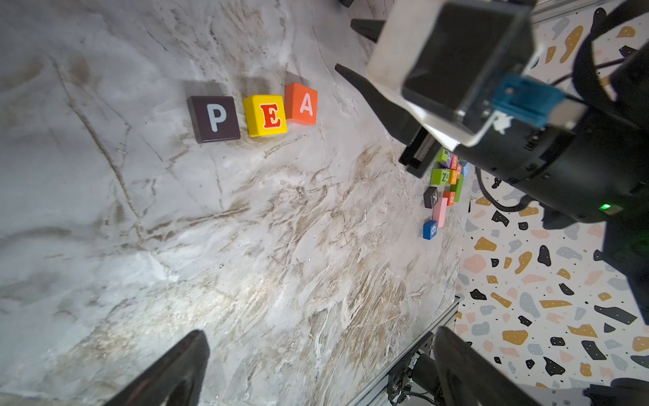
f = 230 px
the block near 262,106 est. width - 3.2 centimeters
